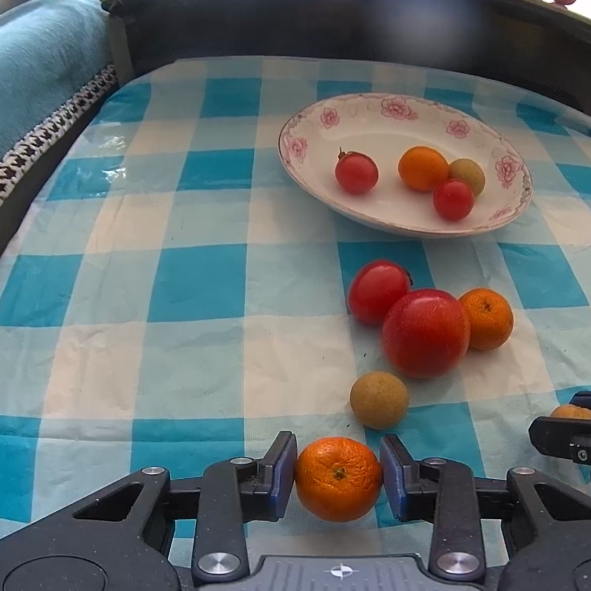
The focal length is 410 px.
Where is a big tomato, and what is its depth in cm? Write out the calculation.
Location: (424, 332)
Opposite edges: (425, 289), (425, 378)
Size in pixels = 378 − 289 = 89 px
Physical size ≈ 4.2 cm
Depth = focal length × physical size ÷ size in pixels = 410 × 4.2 ÷ 89 = 19.3 cm
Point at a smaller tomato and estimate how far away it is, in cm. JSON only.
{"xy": [451, 199], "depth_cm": 23.9}
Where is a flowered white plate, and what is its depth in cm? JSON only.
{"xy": [379, 126], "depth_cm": 30.3}
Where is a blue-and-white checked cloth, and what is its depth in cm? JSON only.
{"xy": [159, 314], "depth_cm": 20.7}
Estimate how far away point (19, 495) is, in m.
0.14
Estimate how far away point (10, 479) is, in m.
0.15
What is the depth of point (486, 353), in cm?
21.3
